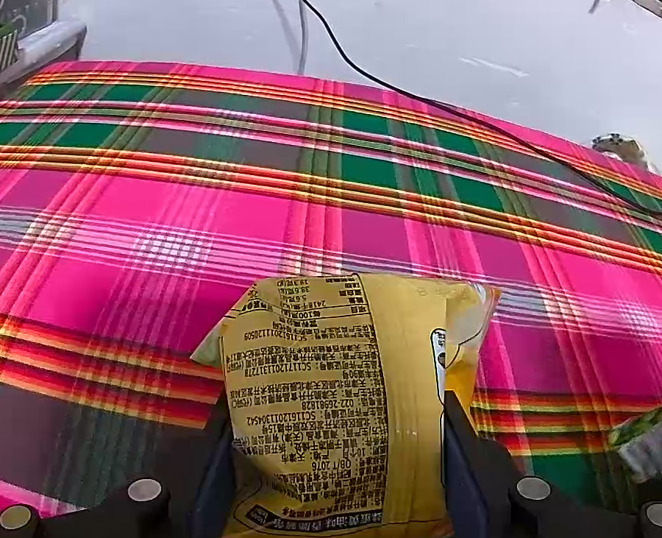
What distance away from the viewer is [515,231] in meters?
0.27

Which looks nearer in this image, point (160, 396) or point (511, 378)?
point (160, 396)

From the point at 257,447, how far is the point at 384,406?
0.03 m

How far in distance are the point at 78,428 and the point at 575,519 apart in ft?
0.49

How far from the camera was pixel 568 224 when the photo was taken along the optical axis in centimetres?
29.8

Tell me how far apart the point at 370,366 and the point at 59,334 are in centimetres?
13.2

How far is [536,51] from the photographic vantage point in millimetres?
552

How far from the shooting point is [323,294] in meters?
0.11

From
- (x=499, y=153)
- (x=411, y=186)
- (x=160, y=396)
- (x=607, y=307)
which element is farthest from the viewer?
(x=499, y=153)

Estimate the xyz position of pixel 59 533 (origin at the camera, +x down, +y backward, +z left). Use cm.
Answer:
(4.9, -6.3, 5.1)

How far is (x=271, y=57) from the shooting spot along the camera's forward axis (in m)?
0.59

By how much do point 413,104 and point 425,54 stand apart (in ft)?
0.78

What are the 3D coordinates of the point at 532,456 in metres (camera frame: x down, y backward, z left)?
(0.074, -0.157, -0.080)

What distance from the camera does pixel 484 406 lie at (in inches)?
6.75

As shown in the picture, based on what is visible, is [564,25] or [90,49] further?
[90,49]

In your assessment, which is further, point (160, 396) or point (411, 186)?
point (411, 186)

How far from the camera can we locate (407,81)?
23.76 inches

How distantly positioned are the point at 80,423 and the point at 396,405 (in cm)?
11.1

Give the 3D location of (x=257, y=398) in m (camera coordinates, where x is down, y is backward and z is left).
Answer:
(0.028, -0.094, 0.016)

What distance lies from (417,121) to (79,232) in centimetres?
28.3

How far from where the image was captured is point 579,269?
0.847ft

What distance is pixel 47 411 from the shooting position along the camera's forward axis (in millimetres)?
133

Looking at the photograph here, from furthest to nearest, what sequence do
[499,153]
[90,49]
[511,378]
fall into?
[90,49] → [499,153] → [511,378]
